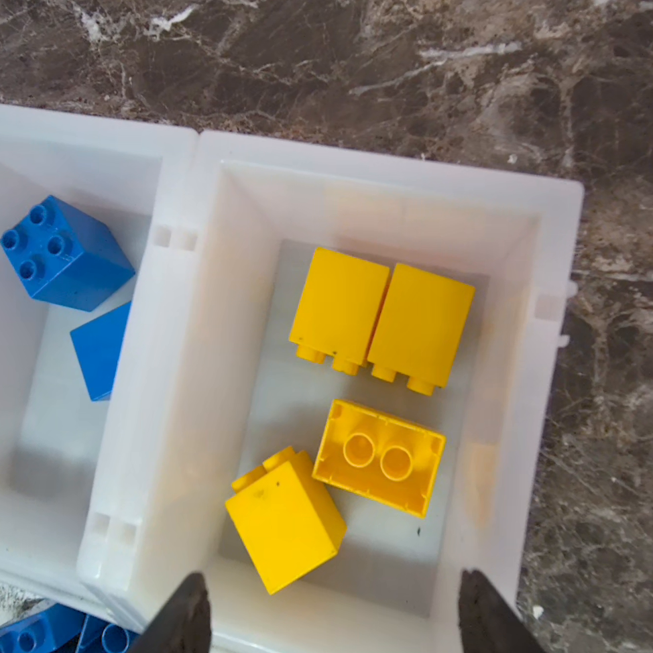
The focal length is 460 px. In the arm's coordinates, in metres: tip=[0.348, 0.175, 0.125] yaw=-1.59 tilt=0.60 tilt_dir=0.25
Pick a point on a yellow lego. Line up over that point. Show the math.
Yellow lego: pixel (377, 455)
Where the gripper would land: (366, 499)
Offset right in the picture: about 0.004 m
Offset up in the picture: about 0.016 m
Picture right, in the arm's axes = (cos(yaw), sin(yaw)) = (cos(-1.59), sin(-1.59)) = (-0.019, -1.000)
Picture up, in the arm's axes = (-sin(yaw), cos(yaw)) = (1.000, -0.019)
Move = offset right * picture right + offset up * picture up = 0.004 * (-0.019, -1.000) + 0.016 * (1.000, -0.019) = (0.016, -0.004) m
New position = tip + move = (0.348, 0.175) + (0.016, -0.004) = (0.364, 0.171) m
Length of the move = sqrt(0.016^2 + (-0.004)^2) = 0.016 m
Lined up already (within 0.02 m)? 0.016 < 0.02, so yes
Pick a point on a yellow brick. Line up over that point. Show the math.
Yellow brick: pixel (346, 282)
Where the gripper would land: (366, 499)
Offset right in the picture: about -0.007 m
Offset up in the picture: about 0.081 m
Picture right, in the arm's axes = (cos(yaw), sin(yaw)) = (cos(-1.59), sin(-1.59)) = (-0.019, -1.000)
Picture up, in the arm's axes = (-sin(yaw), cos(yaw)) = (1.000, -0.019)
Move = offset right * picture right + offset up * picture up = -0.007 * (-0.019, -1.000) + 0.081 * (1.000, -0.019) = (0.081, 0.005) m
New position = tip + move = (0.348, 0.175) + (0.081, 0.005) = (0.429, 0.180) m
Length of the move = sqrt(0.081^2 + 0.005^2) = 0.081 m
Lined up already (within 0.02 m)? 0.081 >= 0.02, so no
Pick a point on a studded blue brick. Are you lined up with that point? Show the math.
Studded blue brick: pixel (64, 254)
Where the gripper would land: (366, 499)
Offset right in the picture: about -0.126 m
Offset up in the picture: about 0.095 m
Picture right, in the arm's axes = (cos(yaw), sin(yaw)) = (cos(-1.59), sin(-1.59)) = (-0.019, -1.000)
Picture up, in the arm's axes = (-sin(yaw), cos(yaw)) = (1.000, -0.019)
Move = offset right * picture right + offset up * picture up = -0.126 * (-0.019, -1.000) + 0.095 * (1.000, -0.019) = (0.097, 0.124) m
New position = tip + move = (0.348, 0.175) + (0.097, 0.124) = (0.445, 0.299) m
Length of the move = sqrt(0.097^2 + 0.124^2) = 0.157 m
Lined up (within 0.02 m)? 0.157 >= 0.02, so no
